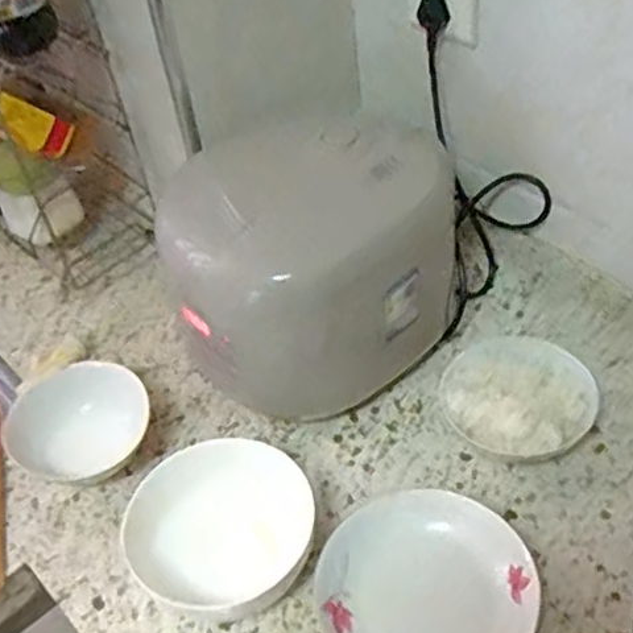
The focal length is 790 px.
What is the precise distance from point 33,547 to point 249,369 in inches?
9.79

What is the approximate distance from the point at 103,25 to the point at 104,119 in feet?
0.350

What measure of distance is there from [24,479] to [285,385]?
0.262 meters

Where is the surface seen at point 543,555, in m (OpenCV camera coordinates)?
(0.188, 0.198, 0.646)

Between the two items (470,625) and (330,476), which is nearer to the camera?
(470,625)

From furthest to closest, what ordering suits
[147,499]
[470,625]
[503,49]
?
[503,49]
[147,499]
[470,625]

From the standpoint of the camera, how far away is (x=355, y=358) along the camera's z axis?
72.9 centimetres

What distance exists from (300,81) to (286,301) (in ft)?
1.066

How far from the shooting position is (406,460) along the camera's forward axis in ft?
2.393

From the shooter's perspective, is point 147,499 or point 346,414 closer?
point 147,499

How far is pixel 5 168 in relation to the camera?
882mm

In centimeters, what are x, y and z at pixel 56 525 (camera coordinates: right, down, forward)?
(-23.8, 19.1, 72.2)

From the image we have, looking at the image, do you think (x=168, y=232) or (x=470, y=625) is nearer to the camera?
(x=470, y=625)

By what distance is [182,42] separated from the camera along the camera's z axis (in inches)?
31.05

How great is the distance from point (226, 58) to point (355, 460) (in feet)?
1.429

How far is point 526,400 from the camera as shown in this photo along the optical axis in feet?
2.257

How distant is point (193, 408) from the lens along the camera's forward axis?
79.8 centimetres

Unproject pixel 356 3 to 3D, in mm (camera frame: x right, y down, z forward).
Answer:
(44, -341, 868)

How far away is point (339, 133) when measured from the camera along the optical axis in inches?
28.40

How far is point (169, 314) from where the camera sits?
35.39 inches

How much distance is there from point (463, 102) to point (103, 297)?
1.509ft

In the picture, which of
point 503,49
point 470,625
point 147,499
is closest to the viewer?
point 470,625

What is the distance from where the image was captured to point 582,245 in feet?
2.671
